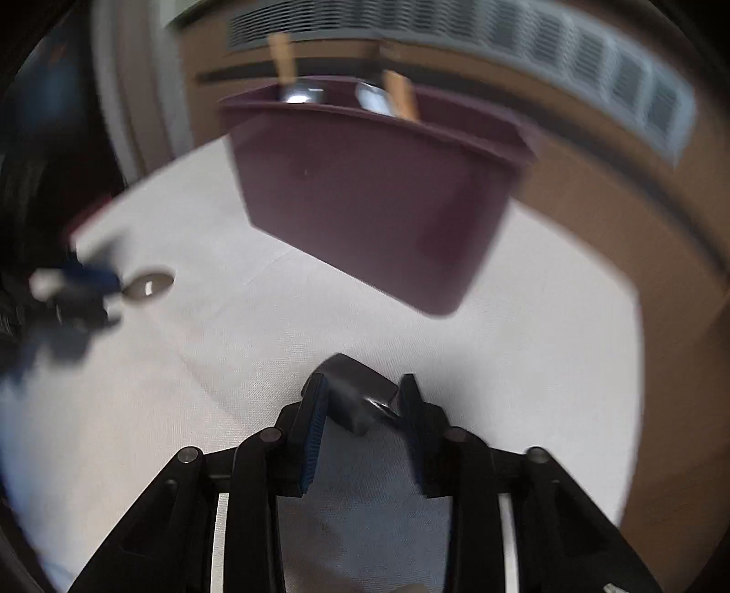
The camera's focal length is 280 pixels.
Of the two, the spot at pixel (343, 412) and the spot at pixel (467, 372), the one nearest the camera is the spot at pixel (343, 412).
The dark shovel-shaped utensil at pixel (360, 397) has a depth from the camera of 4.5 inches.
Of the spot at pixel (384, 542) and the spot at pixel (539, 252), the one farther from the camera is the spot at pixel (539, 252).
